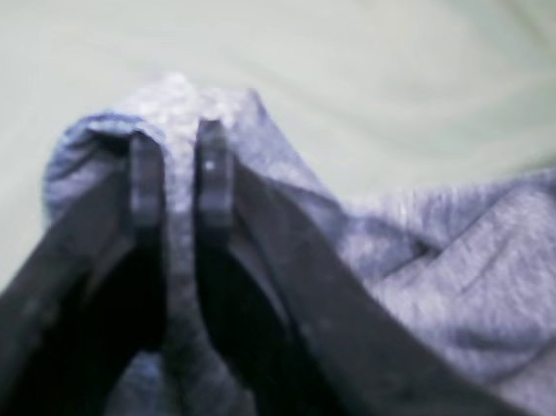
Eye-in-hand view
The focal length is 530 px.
1. What distance separates the point at column 72, row 291 from the camera?
about 0.070 m
2. the depth at the point at column 525, row 73?
about 0.321 m
3. Camera distance of the point at column 405, row 234?
about 0.224 m
4. How far does the camera sit from the point at column 12, row 191?
about 0.196 m
